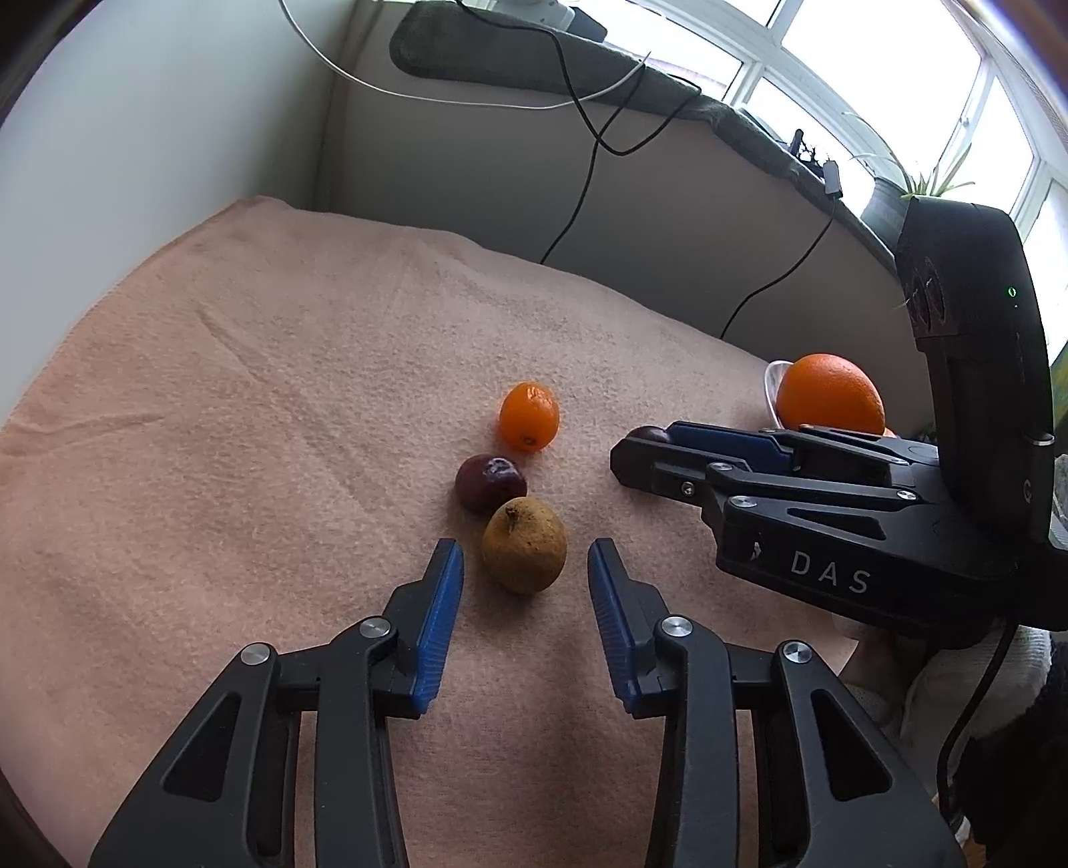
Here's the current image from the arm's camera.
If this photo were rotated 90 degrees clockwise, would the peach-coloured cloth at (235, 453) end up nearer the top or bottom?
Top.

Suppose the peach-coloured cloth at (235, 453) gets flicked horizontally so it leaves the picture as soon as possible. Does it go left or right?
Left.

